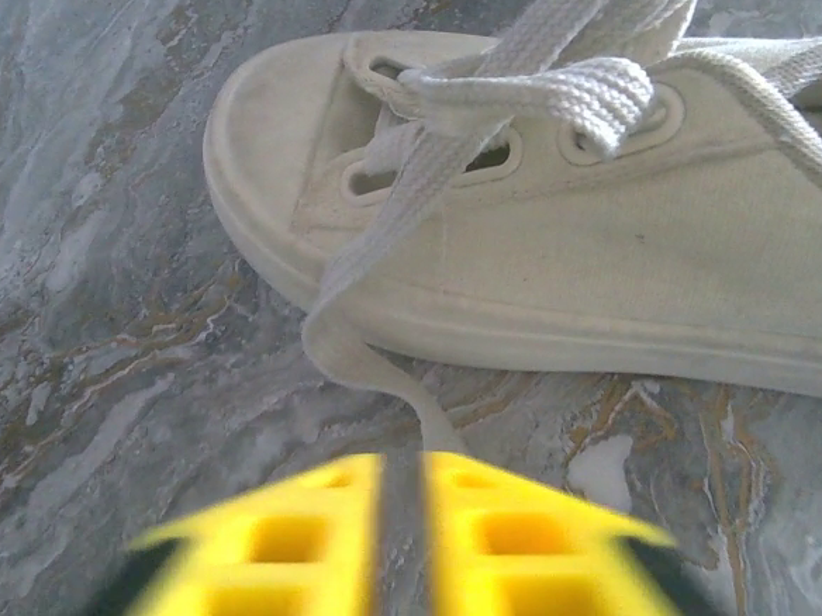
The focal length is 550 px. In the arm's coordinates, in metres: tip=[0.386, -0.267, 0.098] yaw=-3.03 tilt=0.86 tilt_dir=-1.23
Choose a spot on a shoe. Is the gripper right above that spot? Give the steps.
Shoe: pixel (591, 190)
Spot straight below the gripper: (470, 492)
Error right in the picture ≈ 0.038 m
Error up in the picture ≈ 0.057 m
Picture right, in the arm's axes = (cos(yaw), sin(yaw)) = (cos(-3.03), sin(-3.03)) = (-0.994, -0.111)
Picture up, in the arm's axes = (-sin(yaw), cos(yaw)) = (0.111, -0.994)
Move = error right × picture right + error up × picture up = 0.038 × (-0.994, -0.111) + 0.057 × (0.111, -0.994) = (-0.031, -0.061) m
Goal = tip + move = (0.386, -0.267) + (-0.031, -0.061) = (0.355, -0.328) m
Distance to move = √((-0.031)² + (-0.061)²) = 0.068 m
Lined up (within 0.02 m)? 0.068 ≥ 0.02, so no
